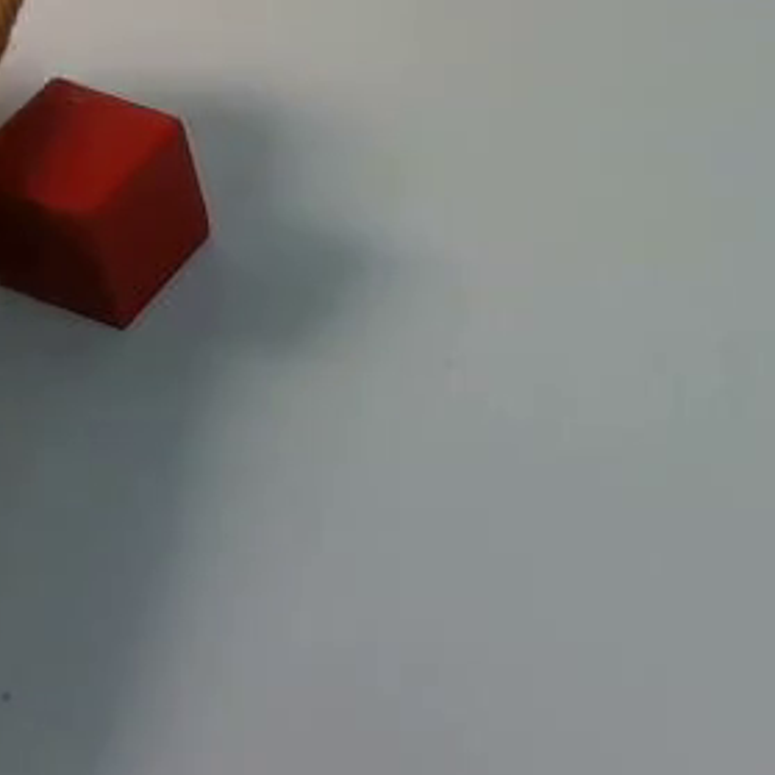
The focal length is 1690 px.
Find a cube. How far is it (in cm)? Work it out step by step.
Location: (81, 193)
Endpoints: (8, 288), (164, 115)
Size in pixels = sqrt((164 - 8)**2 + (288 - 115)**2) = 233 px
True size ~ 7.6 cm
Distance = focal length * true size / size in pixels = 1690 * 7.6 / 233 = 55.1 cm
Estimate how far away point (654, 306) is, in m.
0.533
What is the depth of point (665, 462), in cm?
49.1
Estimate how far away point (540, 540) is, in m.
0.473
